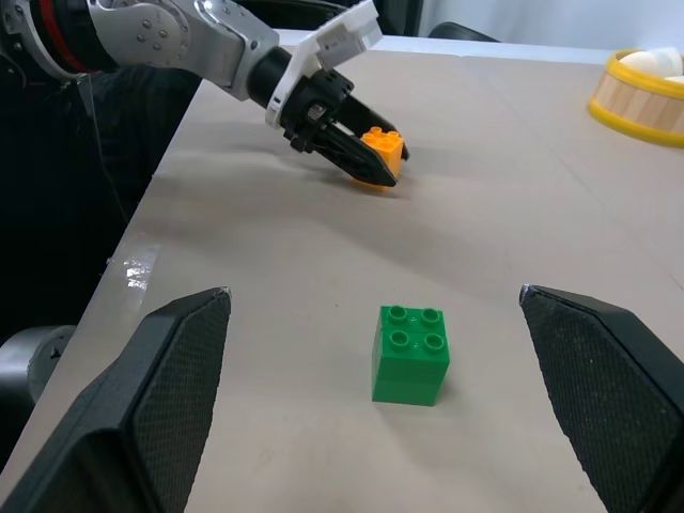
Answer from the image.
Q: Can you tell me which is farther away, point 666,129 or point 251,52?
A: point 666,129
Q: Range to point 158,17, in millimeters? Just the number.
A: 279
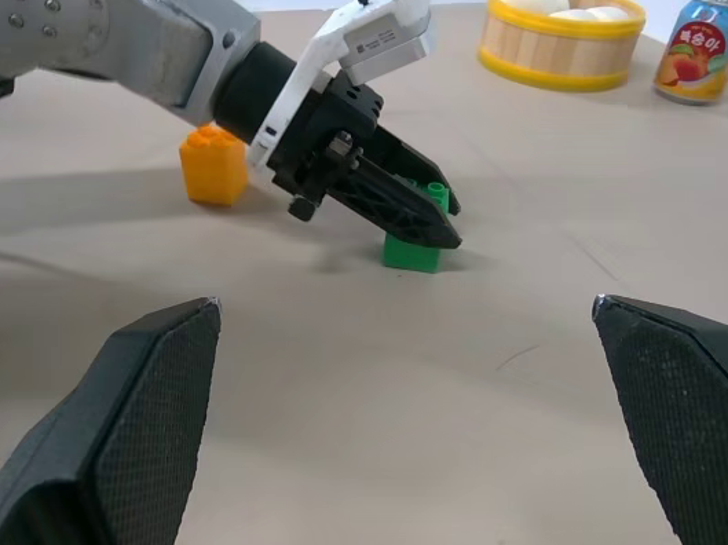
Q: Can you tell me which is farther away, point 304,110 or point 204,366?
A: point 304,110
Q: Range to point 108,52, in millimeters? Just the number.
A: 229
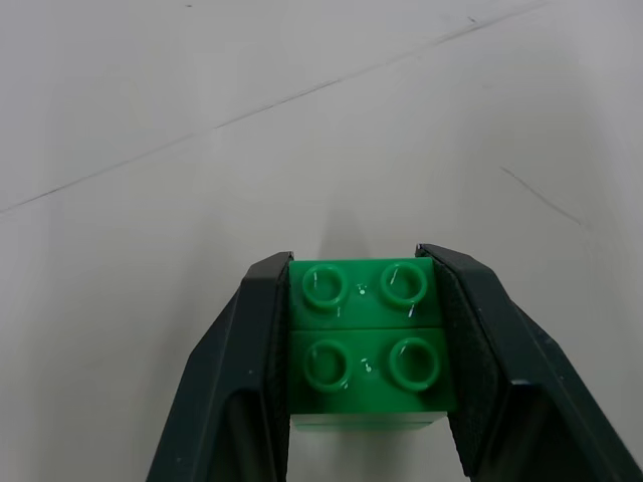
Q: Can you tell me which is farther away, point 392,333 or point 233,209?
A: point 233,209
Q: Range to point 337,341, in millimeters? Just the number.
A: 78
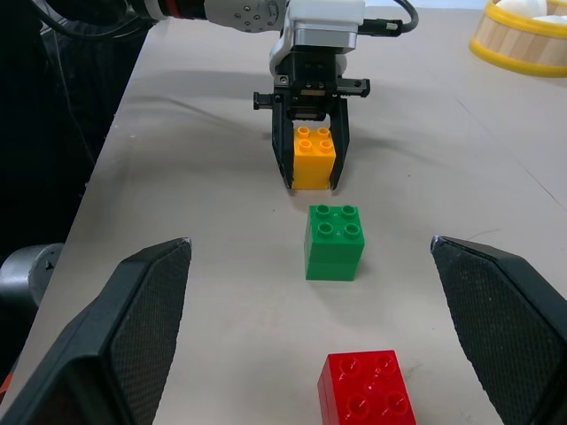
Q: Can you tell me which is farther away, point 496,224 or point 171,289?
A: point 496,224
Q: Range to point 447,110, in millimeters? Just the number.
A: 387
